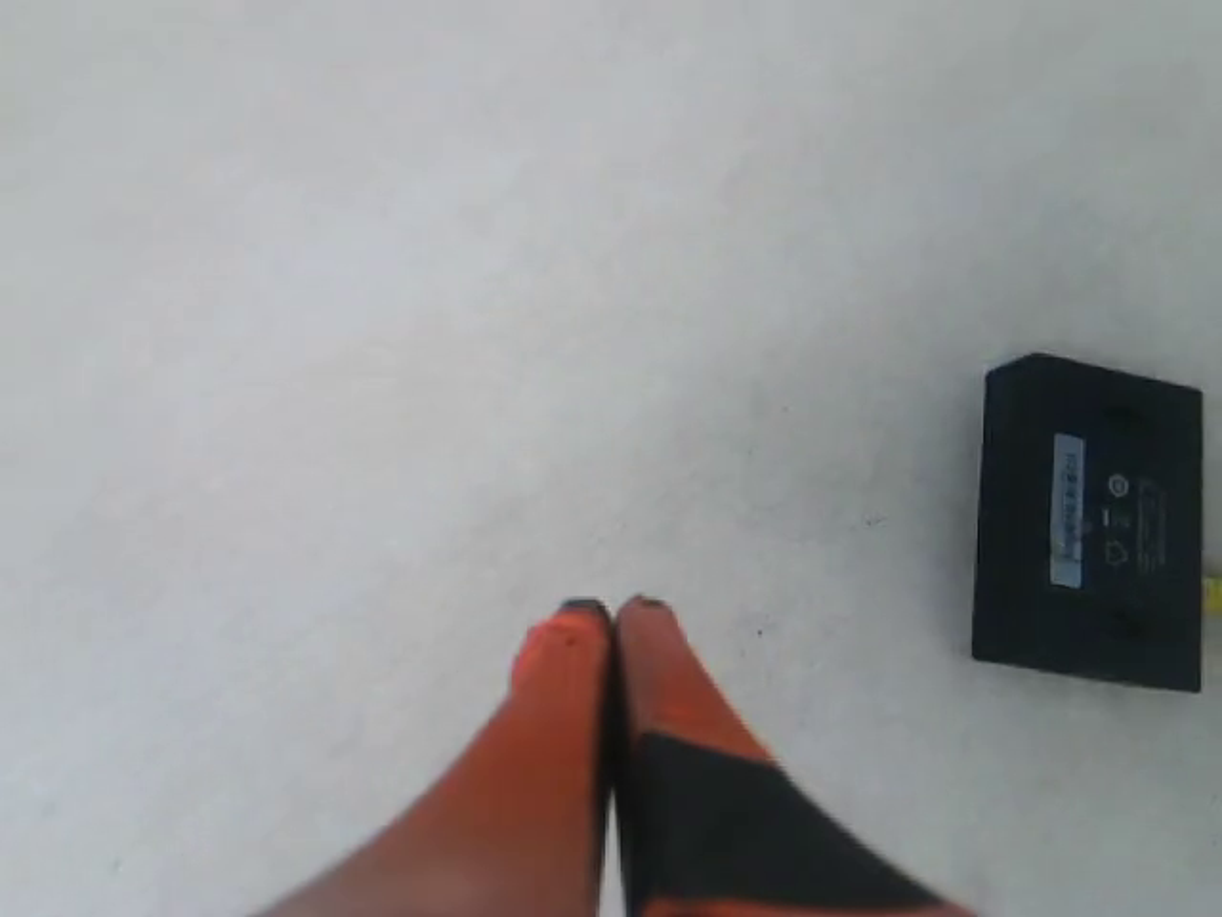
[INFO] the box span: 8 centimetres.
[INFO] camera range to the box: 24 centimetres.
